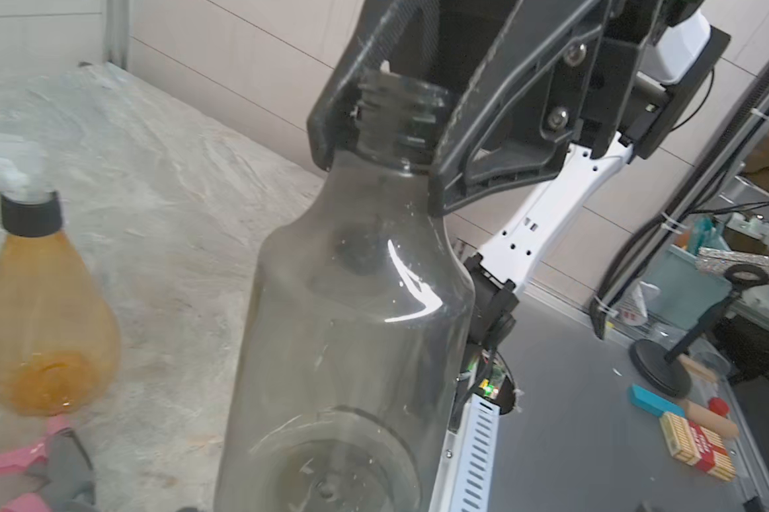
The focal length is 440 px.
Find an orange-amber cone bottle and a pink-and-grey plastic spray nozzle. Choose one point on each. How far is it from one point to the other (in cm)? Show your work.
Orange-amber cone bottle: at (50, 325), depth ≈ 33.3 cm
Pink-and-grey plastic spray nozzle: at (54, 460), depth ≈ 33.6 cm
Offset in the image plane ≈ 9.6 cm
Depth offset = 33.6 - 33.3 = 0.3 cm
Straight-line distance = √(offset in the image plane² + depth offset²) = √(9.6² + 0.3²) = 9.6 cm
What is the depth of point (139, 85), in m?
0.758
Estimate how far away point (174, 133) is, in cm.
69.8
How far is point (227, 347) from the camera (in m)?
0.470
